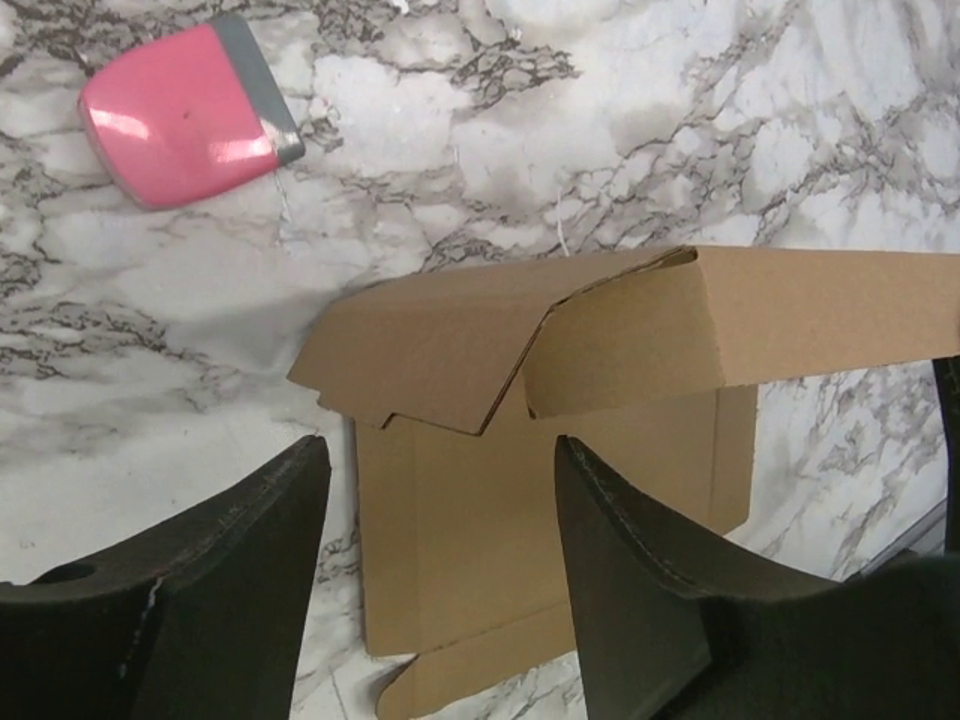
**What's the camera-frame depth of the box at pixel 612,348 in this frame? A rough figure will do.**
14cm

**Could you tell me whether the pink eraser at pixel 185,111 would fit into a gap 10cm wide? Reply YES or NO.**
YES

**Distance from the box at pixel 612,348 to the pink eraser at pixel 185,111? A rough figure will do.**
13cm

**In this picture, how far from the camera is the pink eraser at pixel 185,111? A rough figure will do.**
18cm

